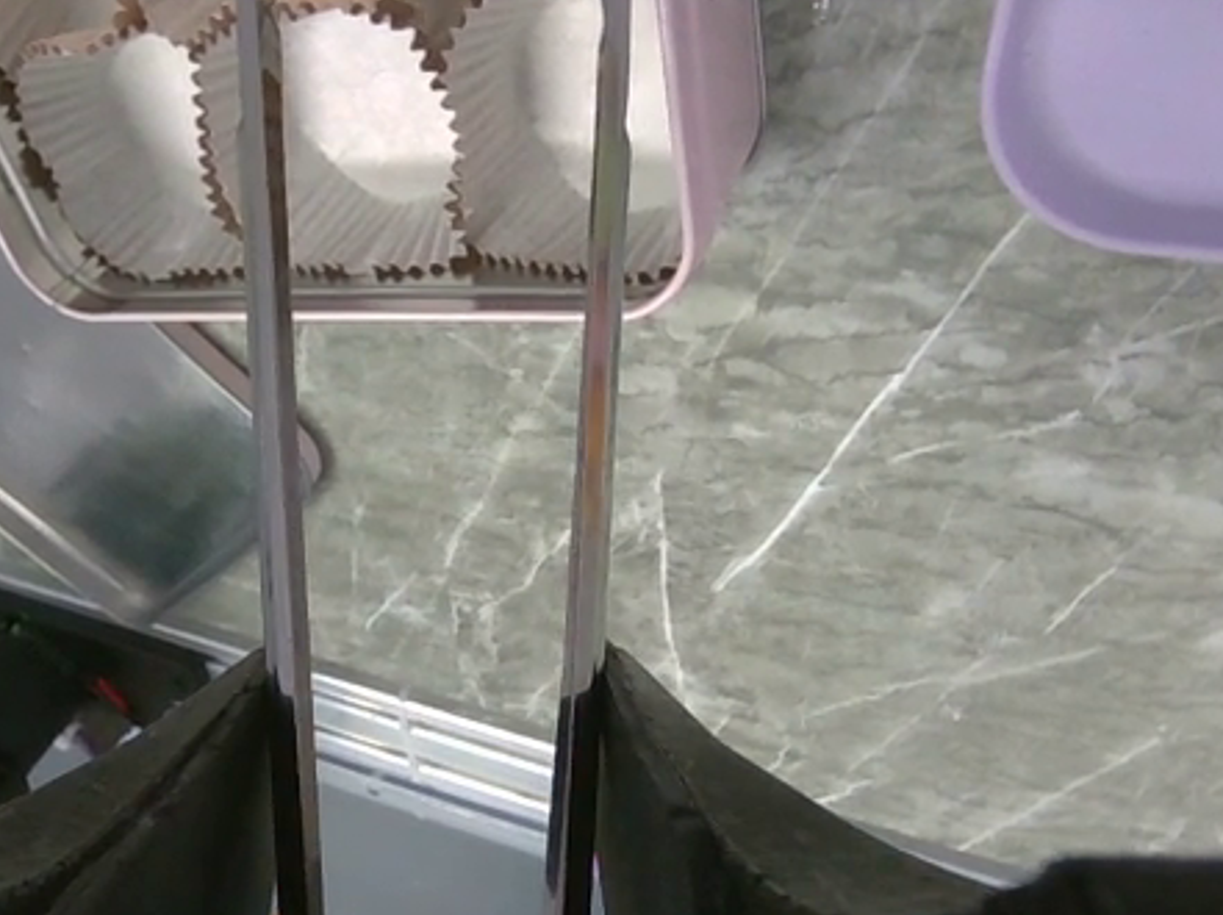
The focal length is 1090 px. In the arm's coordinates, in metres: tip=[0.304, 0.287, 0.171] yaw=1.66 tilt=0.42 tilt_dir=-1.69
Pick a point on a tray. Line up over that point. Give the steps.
Tray: at (711, 29)
Going straight down, the gripper lands at: (655, 300)
Offset right in the picture ≈ -0.001 m
Offset up in the picture ≈ 0.044 m
Picture right, in the arm's axes = (cos(yaw), sin(yaw)) = (cos(1.66), sin(1.66)) = (-0.089, 0.996)
Picture up, in the arm's axes = (-sin(yaw), cos(yaw)) = (-0.996, -0.089)
Move = offset right × picture right + offset up × picture up = -0.001 × (-0.089, 0.996) + 0.044 × (-0.996, -0.089) = (-0.044, -0.005) m
Goal = tip + move = (0.304, 0.287) + (-0.044, -0.005) = (0.260, 0.282) m
Length of the move = √((-0.044)² + (-0.005)²) = 0.044 m
Lined up before the move (within 0.02 m)? 0.044 ≥ 0.02, so no
